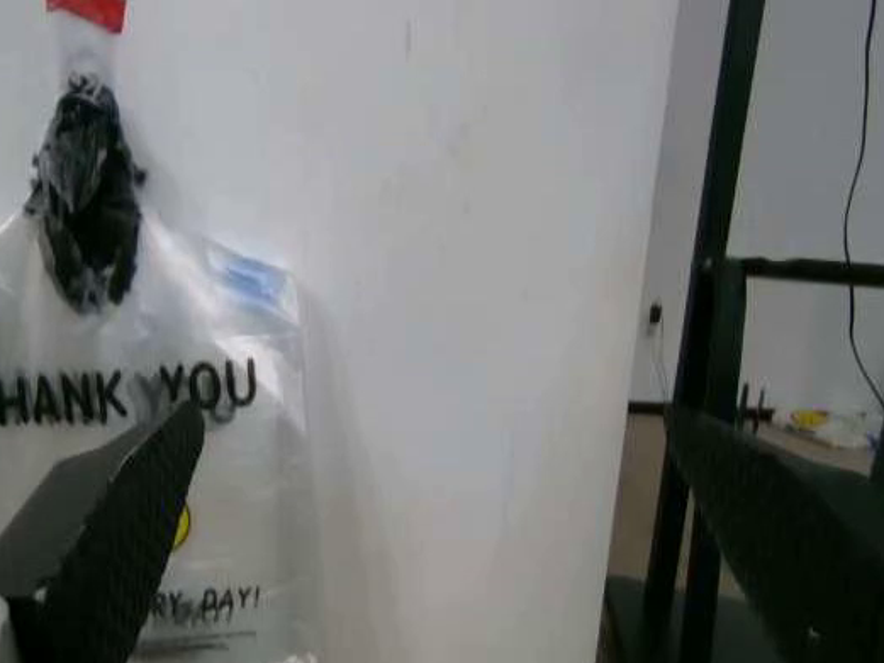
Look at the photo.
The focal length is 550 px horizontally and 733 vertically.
To grasp the small black scrap, the gripper must open about 0.082 m.
The camera depth at the bag is 0.441 m.
A string stretched from the small black scrap at x=85, y=182 to the bag at x=51, y=339 would measure 0.099 m.
